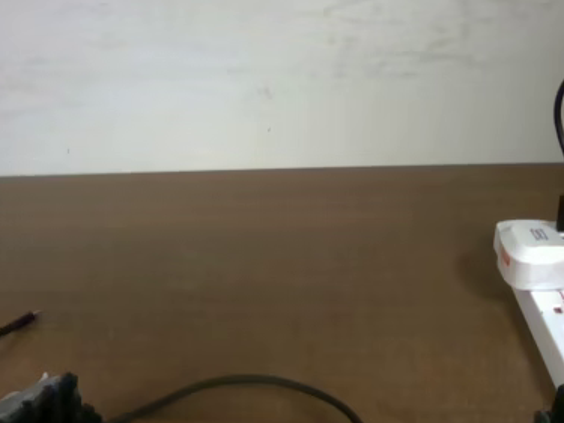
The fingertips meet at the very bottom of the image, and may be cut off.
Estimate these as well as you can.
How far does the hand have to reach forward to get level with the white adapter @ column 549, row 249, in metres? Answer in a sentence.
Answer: In the gripper's forward direction, the gap from the tips to the white adapter @ column 549, row 249 measures 0.232 metres.
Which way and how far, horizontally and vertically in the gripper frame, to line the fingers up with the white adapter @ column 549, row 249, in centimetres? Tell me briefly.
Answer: Go 16.0 centimetres to the right and 8.6 centimetres down.
